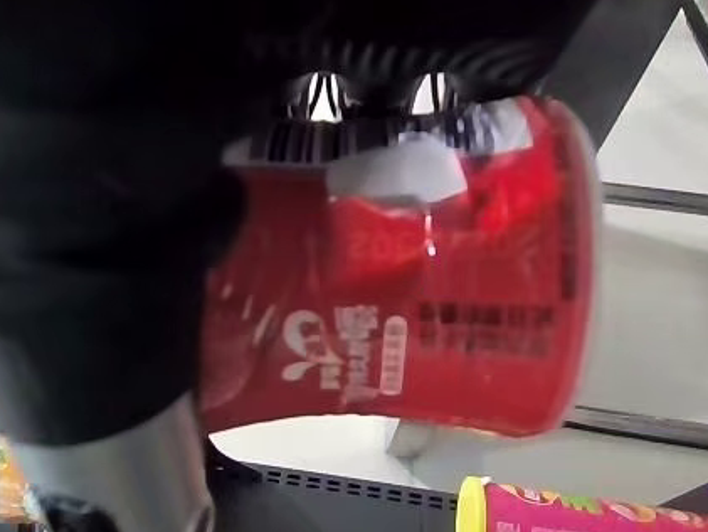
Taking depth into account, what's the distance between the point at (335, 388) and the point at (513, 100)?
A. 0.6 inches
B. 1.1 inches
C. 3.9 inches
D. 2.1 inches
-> D.
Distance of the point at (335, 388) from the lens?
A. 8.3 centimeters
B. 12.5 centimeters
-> A.
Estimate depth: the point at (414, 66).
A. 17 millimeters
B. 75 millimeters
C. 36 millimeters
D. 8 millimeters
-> B.
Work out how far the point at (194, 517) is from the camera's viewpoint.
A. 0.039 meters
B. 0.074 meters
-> B.
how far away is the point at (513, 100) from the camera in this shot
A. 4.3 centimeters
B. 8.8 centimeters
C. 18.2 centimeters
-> B.
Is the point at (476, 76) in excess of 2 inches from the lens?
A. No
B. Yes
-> B.
